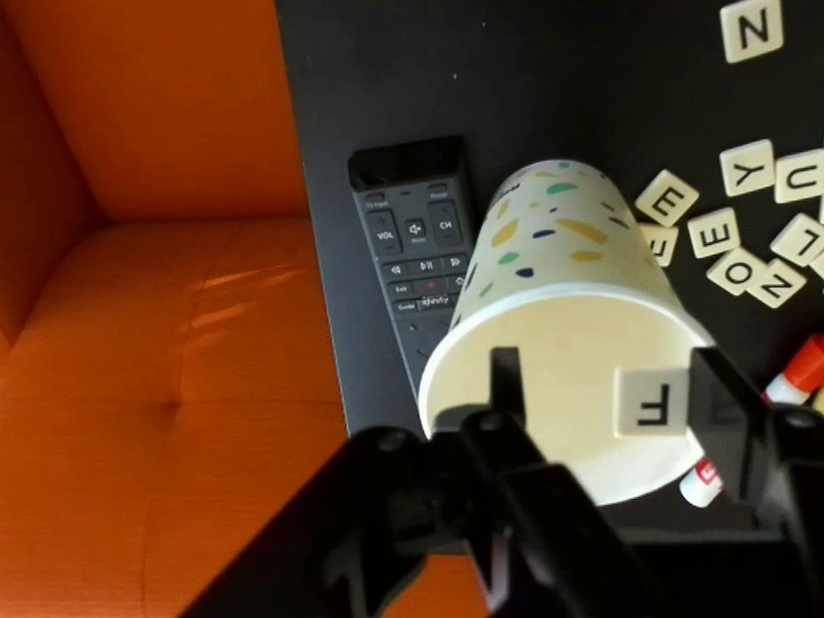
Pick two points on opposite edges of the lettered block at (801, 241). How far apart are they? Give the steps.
Physical size ≈ 1.9 cm
Edge pixels: (786, 259), (818, 223)
Size in pixels = √((818 - 786)² + (259 - 223)²) = 48 px
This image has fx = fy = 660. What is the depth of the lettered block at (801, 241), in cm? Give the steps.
Distance = focal length × physical size / size in pixels = 660 × 1.9 / 48 = 26.1 cm
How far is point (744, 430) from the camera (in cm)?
13.6
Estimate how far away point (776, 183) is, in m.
0.265
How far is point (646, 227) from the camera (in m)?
0.277
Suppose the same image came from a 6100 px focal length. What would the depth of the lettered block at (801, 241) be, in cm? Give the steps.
Distance = focal length × physical size / size in pixels = 6100 × 1.9 / 48 = 241.5 cm
